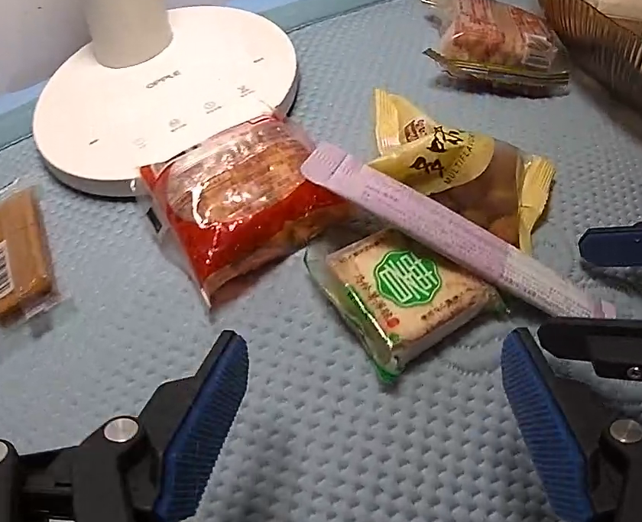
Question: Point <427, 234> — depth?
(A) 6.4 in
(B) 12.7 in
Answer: A

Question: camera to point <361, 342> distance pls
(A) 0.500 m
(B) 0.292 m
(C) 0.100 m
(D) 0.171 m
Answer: D

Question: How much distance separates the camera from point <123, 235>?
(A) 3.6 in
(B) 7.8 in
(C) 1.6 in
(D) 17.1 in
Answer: B

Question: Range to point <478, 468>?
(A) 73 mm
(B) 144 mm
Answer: B

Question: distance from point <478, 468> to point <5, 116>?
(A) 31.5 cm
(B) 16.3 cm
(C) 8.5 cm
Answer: A

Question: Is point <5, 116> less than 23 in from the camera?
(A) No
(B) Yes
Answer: B

